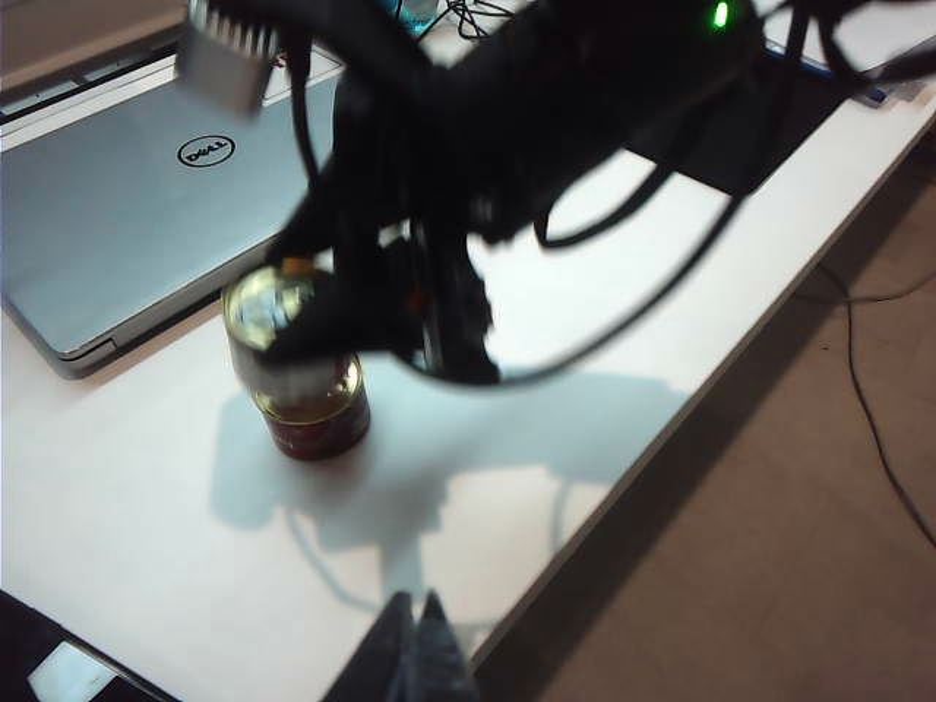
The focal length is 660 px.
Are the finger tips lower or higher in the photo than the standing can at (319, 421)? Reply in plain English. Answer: In the photo, the finger tips appear lower than the standing can at (319, 421).
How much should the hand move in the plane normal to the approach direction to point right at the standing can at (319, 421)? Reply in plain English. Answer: Go 0.069 m to the left and 0.101 m down.
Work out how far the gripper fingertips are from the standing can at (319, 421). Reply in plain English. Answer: About 0.229 m straight-line.
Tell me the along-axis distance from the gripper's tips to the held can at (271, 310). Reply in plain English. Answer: Estimated 0.182 m.
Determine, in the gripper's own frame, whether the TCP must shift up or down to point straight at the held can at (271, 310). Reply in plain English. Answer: In the gripper's frame, pointing straight at the held can at (271, 310) requires the gripper to move down.
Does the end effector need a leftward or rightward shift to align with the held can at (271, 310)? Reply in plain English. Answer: left
